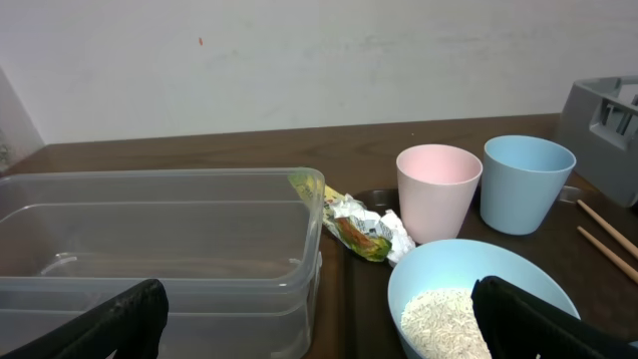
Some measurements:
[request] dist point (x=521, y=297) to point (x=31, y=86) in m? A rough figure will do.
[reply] 0.79
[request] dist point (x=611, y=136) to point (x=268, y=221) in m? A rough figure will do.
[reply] 0.41
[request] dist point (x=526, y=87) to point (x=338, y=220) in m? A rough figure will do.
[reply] 0.48
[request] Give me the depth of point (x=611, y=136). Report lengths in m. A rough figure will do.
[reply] 0.37
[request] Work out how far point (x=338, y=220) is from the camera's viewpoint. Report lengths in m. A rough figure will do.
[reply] 0.30
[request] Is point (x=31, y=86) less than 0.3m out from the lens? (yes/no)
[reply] no
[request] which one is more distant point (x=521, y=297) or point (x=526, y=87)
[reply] point (x=526, y=87)
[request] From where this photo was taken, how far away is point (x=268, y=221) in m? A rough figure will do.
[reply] 0.32
